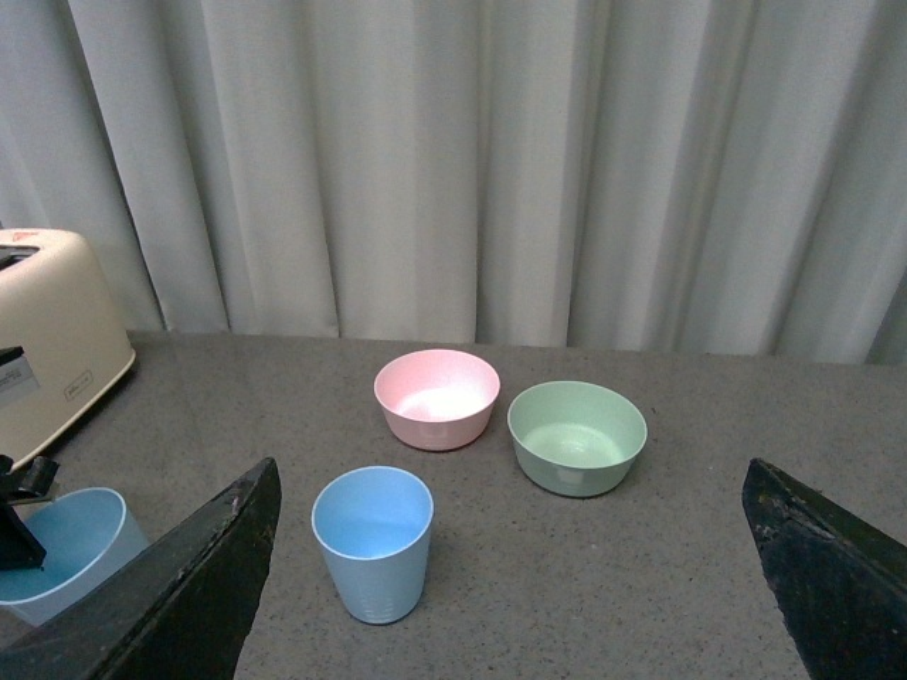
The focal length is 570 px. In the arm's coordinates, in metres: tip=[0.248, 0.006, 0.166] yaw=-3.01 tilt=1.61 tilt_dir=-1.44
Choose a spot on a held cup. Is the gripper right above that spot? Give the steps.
Held cup: pixel (70, 547)
Spot straight below the gripper: below the picture
Gap right in the picture: about -0.264 m
Gap up in the picture: about 0.180 m
Picture right, in the arm's axes = (cos(yaw), sin(yaw)) = (cos(-3.01), sin(-3.01)) = (-0.991, -0.131)
Picture up, in the arm's axes = (-sin(yaw), cos(yaw)) = (0.131, -0.991)
Move = gap right * picture right + gap up * picture up = -0.264 * (-0.991, -0.131) + 0.180 * (0.131, -0.991) = (0.285, -0.144) m
New position = tip + move = (0.248, 0.006) + (0.285, -0.144) = (0.533, -0.138) m
Length of the move = sqrt(0.285^2 + (-0.144)^2) = 0.319 m
Lined up (within 0.02 m)? 0.319 >= 0.02, so no
